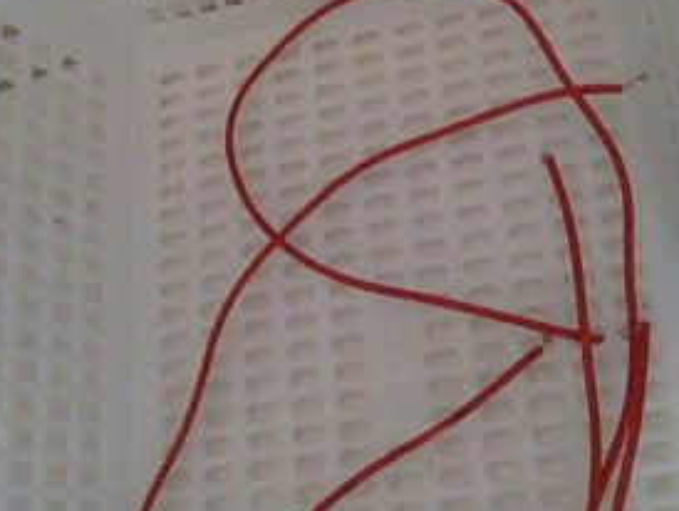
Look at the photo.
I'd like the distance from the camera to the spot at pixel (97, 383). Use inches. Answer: ~13.3 in
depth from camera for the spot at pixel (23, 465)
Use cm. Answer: ~30.6 cm
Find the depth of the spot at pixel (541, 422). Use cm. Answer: ~30.3 cm
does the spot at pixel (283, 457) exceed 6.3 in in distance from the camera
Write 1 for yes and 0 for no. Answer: 1
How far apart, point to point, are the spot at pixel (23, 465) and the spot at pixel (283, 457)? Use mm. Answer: ~80 mm
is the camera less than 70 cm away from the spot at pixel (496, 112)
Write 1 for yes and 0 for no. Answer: 1
